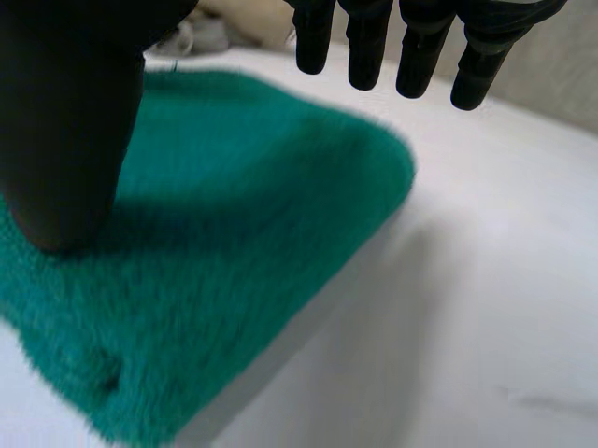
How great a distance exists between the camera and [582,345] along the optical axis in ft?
0.544

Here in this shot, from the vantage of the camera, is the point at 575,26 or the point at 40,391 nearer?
the point at 40,391

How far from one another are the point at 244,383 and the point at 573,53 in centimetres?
60.1

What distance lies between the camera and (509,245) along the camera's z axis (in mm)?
223

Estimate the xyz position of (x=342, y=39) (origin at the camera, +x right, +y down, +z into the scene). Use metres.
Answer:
(0.091, -0.353, 0.712)

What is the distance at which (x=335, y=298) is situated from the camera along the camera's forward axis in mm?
163

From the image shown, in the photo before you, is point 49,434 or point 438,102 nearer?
point 49,434

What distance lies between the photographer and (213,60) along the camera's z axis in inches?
17.22

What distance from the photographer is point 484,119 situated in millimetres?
453

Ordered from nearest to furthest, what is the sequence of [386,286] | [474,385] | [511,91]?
[474,385], [386,286], [511,91]

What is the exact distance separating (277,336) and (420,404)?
57 mm

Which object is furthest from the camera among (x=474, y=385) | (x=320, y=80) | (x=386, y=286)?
(x=320, y=80)

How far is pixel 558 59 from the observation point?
501 mm

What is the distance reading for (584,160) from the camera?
0.397 meters

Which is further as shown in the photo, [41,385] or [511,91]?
[511,91]

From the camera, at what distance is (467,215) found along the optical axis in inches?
9.62

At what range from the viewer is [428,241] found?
21.2 centimetres

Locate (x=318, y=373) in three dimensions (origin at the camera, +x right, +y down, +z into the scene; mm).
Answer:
(8, 55, 133)

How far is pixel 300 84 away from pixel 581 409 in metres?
0.381

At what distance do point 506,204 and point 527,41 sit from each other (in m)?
0.389

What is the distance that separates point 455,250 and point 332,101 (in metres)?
0.243

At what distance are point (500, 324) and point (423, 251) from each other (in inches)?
2.04

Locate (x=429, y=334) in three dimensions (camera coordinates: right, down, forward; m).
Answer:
(0.057, 0.049, 0.156)
